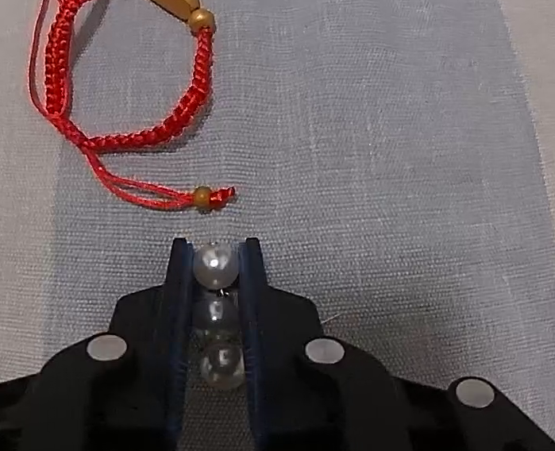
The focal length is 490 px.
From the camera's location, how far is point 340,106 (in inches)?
5.32

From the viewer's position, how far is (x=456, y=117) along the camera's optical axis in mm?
136

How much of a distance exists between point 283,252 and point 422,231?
0.123 ft

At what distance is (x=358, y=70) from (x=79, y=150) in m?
0.085

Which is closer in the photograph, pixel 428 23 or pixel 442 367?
pixel 442 367

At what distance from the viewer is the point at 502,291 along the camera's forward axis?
0.124 meters

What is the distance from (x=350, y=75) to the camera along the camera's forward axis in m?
0.138

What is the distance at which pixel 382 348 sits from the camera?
12.0 cm

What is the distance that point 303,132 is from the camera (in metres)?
0.133

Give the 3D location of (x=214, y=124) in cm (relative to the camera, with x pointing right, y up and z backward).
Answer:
(-1.7, 2.8, -13.3)

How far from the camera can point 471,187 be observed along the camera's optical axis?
0.429 ft

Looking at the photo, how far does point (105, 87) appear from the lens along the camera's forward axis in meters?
0.134

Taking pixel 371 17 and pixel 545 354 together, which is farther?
pixel 371 17

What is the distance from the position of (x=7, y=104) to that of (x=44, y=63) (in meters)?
0.018

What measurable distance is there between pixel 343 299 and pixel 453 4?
0.341 ft

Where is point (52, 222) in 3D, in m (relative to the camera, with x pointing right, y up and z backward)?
(-0.061, -0.001, -0.125)

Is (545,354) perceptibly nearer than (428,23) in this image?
Yes

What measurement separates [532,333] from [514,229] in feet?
0.099

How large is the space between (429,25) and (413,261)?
7.6 centimetres

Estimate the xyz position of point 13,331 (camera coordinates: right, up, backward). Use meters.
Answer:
(-0.070, -0.032, -0.117)

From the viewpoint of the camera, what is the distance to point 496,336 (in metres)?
0.121
